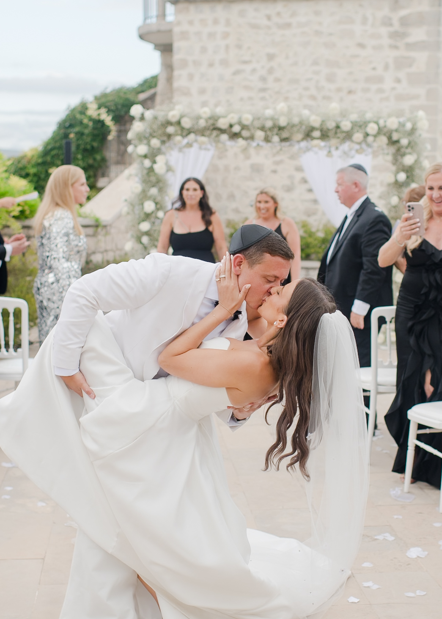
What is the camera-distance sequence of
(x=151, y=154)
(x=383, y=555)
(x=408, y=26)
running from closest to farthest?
(x=383, y=555) → (x=151, y=154) → (x=408, y=26)

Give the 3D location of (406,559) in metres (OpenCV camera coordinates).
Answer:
(0.84, 1.13, 3.68)

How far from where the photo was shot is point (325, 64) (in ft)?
52.4

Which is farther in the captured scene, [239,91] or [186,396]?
[239,91]

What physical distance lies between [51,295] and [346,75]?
35.9 feet

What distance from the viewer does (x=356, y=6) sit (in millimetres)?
15741

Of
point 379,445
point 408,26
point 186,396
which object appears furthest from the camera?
point 408,26

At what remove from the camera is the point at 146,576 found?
2781 millimetres

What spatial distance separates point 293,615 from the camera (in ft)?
9.74

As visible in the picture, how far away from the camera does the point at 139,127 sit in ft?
36.3

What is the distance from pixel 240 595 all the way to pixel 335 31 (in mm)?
14635

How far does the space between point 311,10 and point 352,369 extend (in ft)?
47.4

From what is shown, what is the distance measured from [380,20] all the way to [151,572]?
1473 cm

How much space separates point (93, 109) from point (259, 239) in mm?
17913

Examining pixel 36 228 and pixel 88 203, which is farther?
pixel 88 203

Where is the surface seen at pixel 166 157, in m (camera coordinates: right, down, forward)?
(-0.74, -2.07, 11.44)

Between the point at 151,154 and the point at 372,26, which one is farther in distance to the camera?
the point at 372,26

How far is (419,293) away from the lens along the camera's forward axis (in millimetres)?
4798

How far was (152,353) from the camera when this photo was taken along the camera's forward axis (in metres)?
2.84

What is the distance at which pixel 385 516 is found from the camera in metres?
4.25

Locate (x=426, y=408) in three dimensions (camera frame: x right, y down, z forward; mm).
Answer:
(1136, 544, 4505)

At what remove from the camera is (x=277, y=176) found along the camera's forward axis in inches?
633

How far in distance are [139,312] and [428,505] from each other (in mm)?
2366
